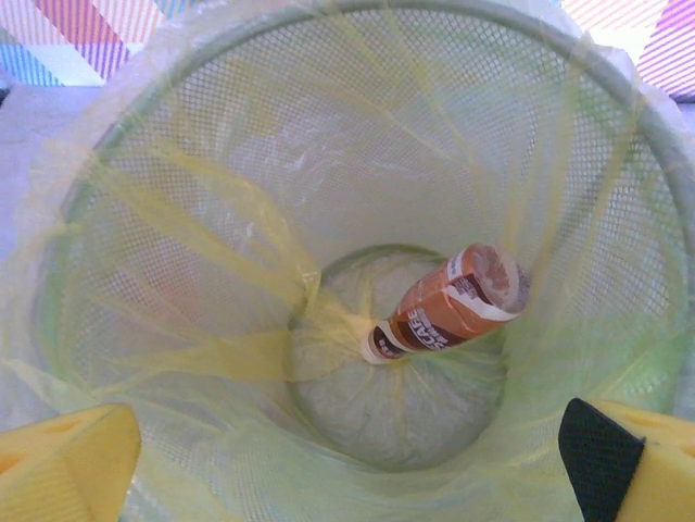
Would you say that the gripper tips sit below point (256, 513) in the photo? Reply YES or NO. NO.
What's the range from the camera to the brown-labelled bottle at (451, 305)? 29.7 cm, roughly.
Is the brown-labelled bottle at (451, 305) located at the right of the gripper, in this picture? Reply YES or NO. YES
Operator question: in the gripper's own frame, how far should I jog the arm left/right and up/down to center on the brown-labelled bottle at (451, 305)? Move the gripper 7.3 cm to the right and 8.5 cm down.
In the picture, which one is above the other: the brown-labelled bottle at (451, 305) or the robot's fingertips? The brown-labelled bottle at (451, 305) appears above the robot's fingertips in the picture.
